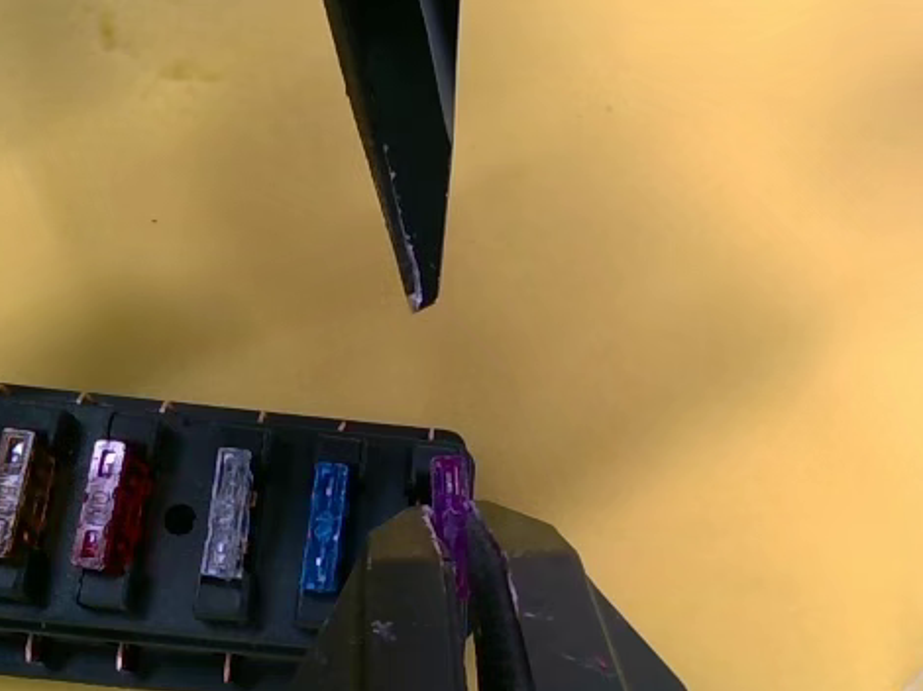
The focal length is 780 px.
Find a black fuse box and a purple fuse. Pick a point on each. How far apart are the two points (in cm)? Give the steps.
Black fuse box: at (156, 625), depth ≈ 12.5 cm
Purple fuse: at (448, 472), depth ≈ 12.5 cm
Difference in the image plane ≈ 5.3 cm
Depth difference = 12.5 − 12.5 = 0.0 cm
Total distance = √(difference in the image plane² + depth difference²) = √(5.3² + 0.0²) = 5.3 cm
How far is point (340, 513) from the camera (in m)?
0.126
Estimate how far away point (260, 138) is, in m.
0.171
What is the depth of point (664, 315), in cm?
16.6
